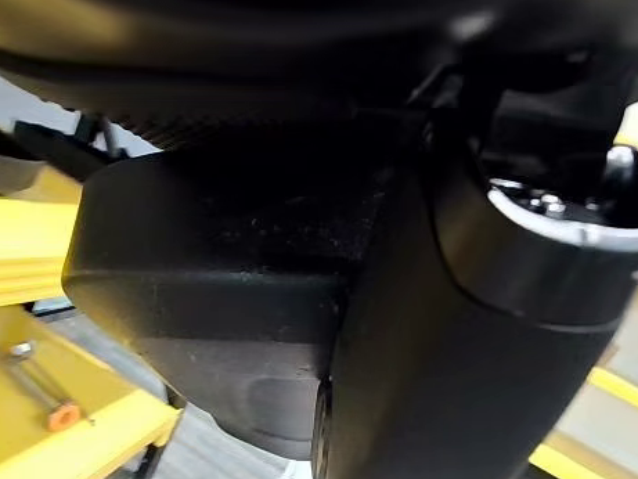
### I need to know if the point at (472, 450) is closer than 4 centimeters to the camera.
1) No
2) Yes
1) No

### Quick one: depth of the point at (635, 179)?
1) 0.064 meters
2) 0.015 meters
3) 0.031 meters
1) 0.064 meters

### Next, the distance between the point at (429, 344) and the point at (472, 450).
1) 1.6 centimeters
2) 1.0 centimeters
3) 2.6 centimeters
3) 2.6 centimeters

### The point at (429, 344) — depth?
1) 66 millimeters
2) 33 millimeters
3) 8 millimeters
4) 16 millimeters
1) 66 millimeters

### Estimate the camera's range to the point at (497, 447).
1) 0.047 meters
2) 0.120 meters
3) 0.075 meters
3) 0.075 meters

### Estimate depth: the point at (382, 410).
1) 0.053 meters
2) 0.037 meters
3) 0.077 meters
3) 0.077 meters

